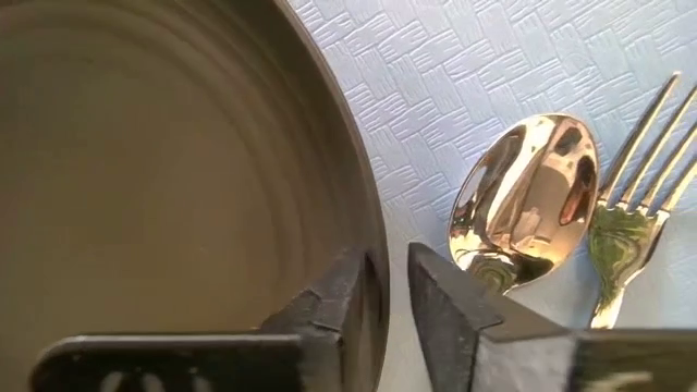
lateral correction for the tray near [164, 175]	left
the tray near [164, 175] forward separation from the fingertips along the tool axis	2.8 centimeters
